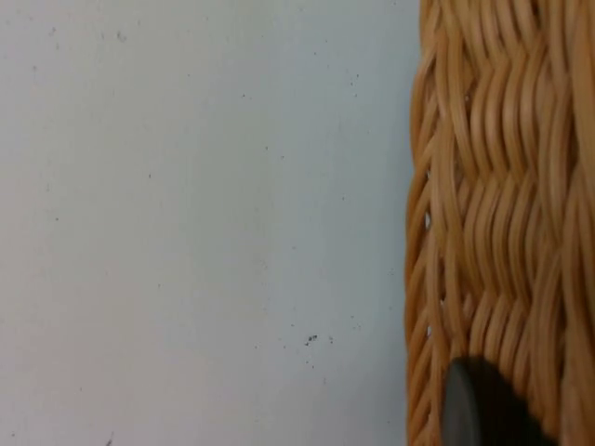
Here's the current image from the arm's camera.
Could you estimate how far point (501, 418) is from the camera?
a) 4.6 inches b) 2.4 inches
a)
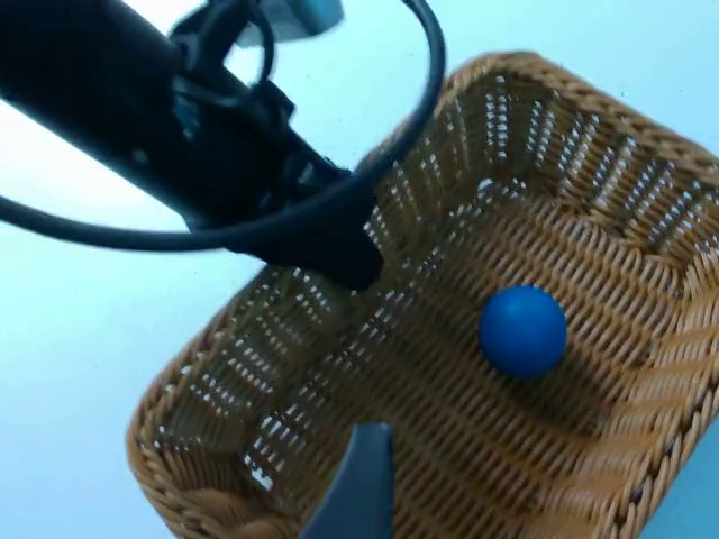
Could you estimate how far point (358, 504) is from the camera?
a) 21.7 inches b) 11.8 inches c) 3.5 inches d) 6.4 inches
c)
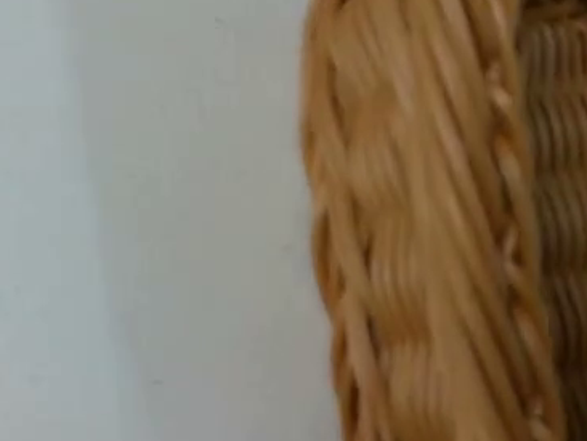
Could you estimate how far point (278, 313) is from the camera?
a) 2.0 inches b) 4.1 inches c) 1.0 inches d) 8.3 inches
d)
